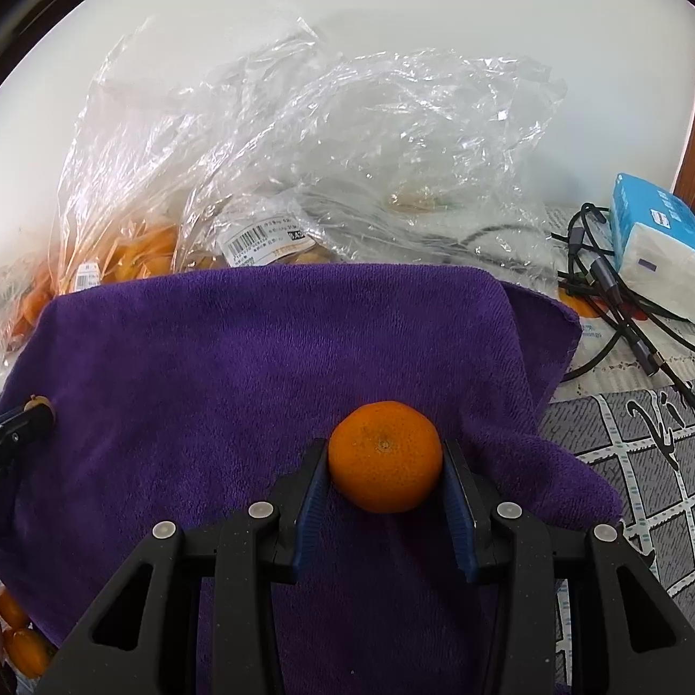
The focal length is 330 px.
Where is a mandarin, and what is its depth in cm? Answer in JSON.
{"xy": [386, 456], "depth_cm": 9.8}
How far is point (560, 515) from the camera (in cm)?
7.7
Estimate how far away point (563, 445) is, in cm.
12.8
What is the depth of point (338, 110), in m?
0.158
